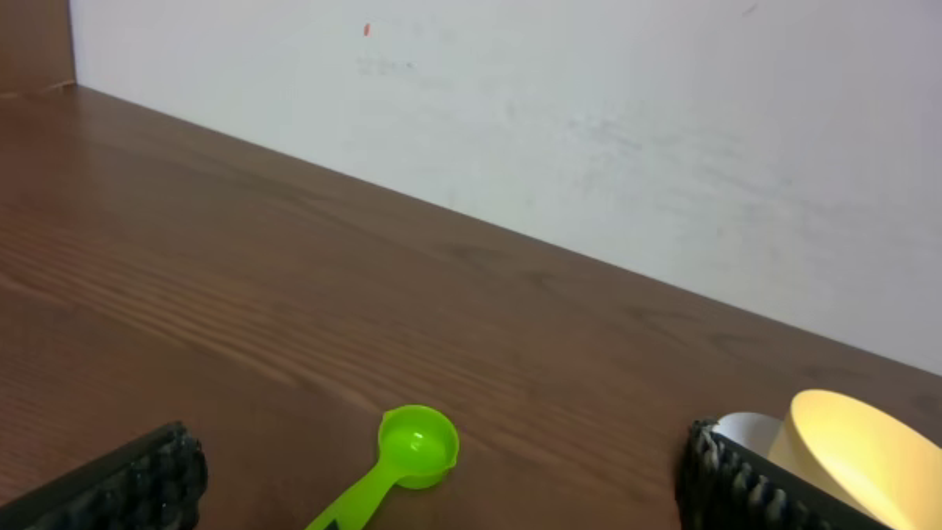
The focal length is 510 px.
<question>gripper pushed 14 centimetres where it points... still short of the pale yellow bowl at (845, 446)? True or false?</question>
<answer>True</answer>
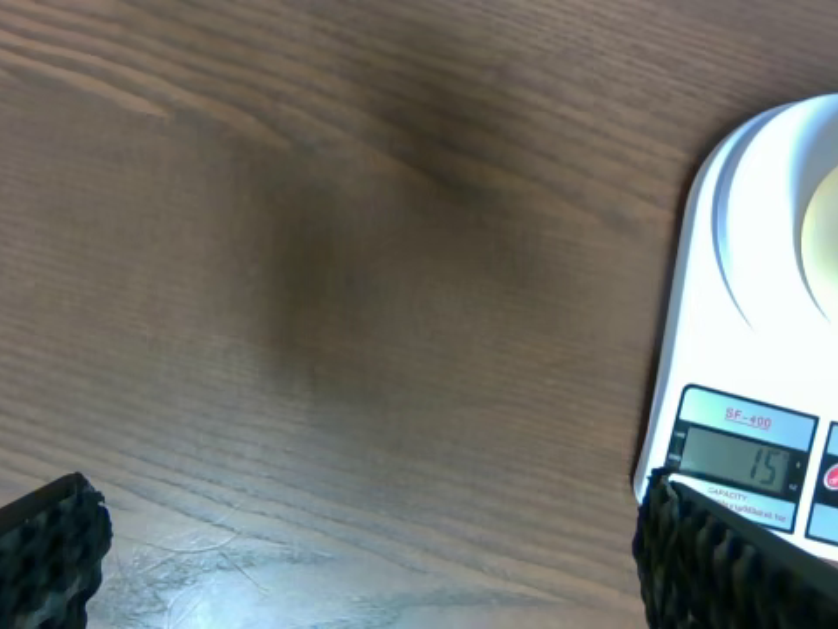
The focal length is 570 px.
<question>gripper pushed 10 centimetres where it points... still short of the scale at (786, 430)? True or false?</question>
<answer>True</answer>
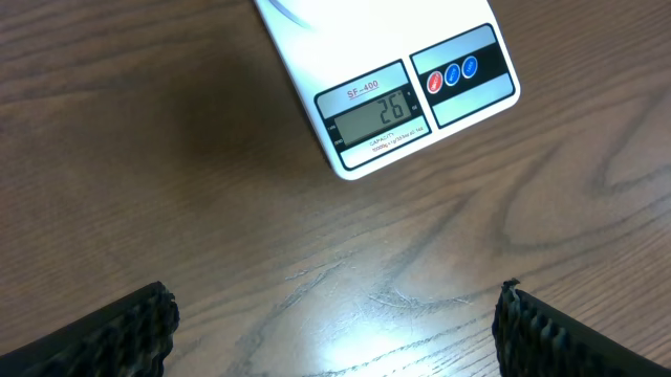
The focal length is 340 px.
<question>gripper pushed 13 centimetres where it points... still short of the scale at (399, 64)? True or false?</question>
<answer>True</answer>
